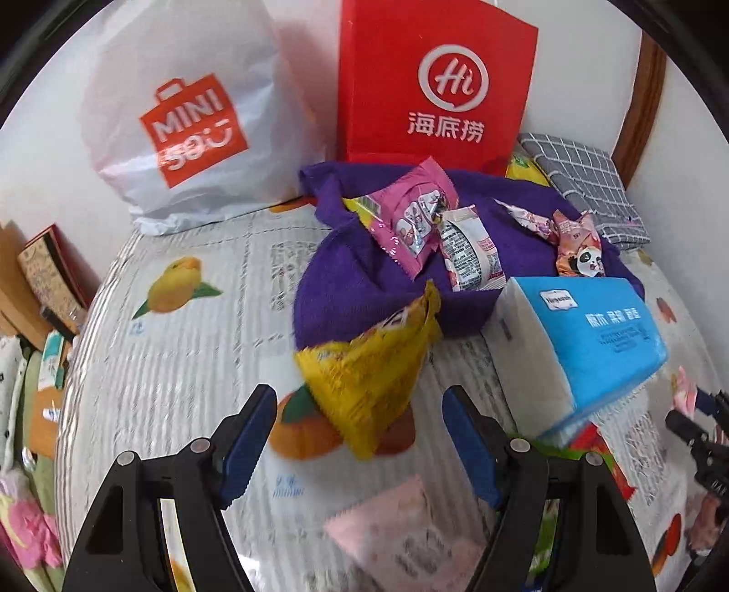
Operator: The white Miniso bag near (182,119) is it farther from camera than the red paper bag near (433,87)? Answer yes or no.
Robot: No.
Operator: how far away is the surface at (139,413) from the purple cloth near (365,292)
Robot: 17.0 centimeters.
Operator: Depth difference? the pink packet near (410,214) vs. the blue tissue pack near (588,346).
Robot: 8.5 centimeters.
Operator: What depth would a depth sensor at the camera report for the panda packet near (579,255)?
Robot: 21.2 centimeters.
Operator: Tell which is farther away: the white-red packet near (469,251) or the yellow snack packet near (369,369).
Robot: The white-red packet.
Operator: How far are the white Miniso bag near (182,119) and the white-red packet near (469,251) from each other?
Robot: 27.2 centimeters.
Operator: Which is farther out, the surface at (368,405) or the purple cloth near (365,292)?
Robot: The purple cloth near (365,292).
